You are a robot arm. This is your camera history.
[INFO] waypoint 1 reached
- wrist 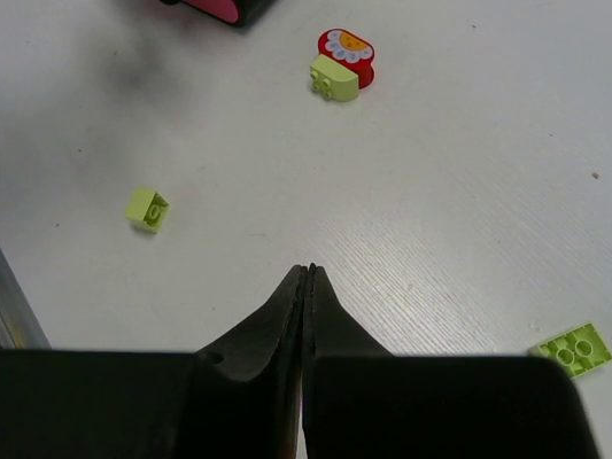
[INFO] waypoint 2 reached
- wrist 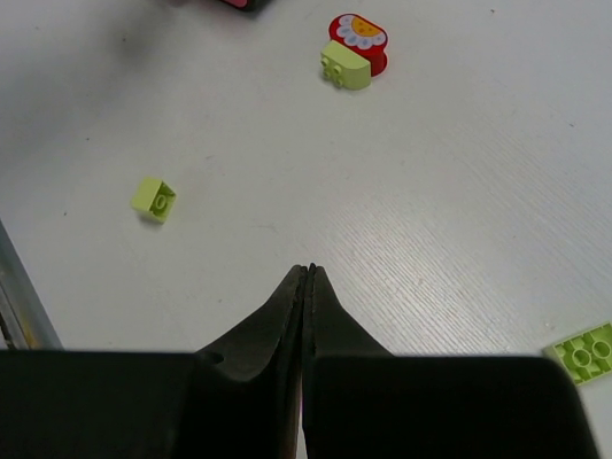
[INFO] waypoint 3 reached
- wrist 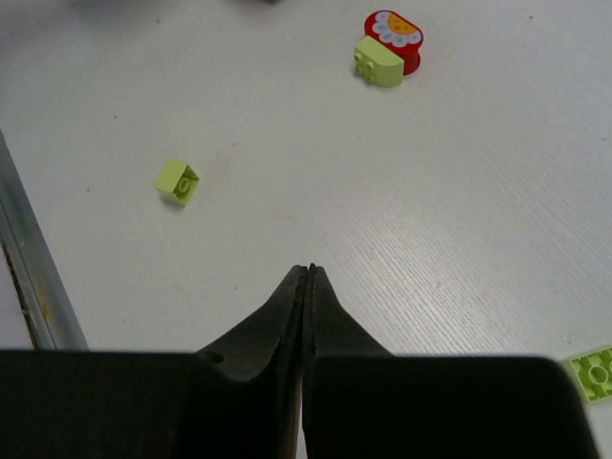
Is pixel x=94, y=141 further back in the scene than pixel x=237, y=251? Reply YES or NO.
YES

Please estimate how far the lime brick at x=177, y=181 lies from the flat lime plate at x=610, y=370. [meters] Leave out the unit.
0.375

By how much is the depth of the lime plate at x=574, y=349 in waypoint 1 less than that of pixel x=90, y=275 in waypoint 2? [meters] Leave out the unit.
0.094

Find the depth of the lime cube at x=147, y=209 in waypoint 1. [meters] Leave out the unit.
0.414

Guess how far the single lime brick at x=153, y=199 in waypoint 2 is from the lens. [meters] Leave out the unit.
0.407

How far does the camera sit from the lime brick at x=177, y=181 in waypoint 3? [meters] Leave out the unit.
0.407

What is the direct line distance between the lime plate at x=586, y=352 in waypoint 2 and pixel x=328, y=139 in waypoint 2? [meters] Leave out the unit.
0.281

